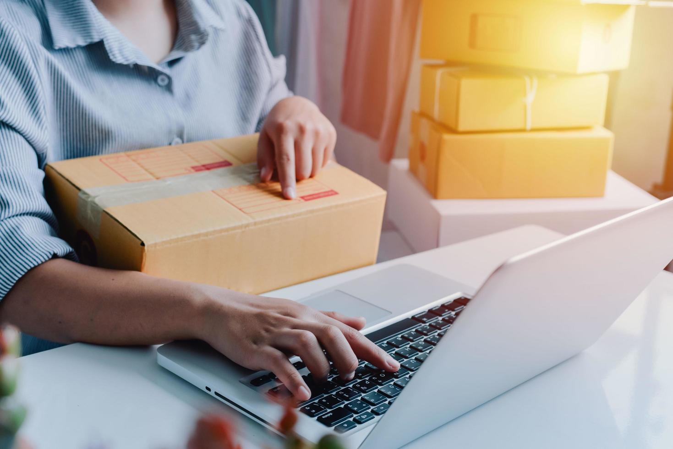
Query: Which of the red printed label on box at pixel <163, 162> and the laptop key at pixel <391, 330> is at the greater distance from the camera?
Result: the red printed label on box
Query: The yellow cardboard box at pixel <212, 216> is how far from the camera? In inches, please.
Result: about 33.8 inches
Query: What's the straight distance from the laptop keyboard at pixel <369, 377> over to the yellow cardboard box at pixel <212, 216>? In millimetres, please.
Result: about 220 millimetres
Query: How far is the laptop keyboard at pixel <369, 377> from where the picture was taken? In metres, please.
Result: about 0.729 metres
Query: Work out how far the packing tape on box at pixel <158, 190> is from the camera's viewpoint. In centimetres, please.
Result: about 89.8 centimetres
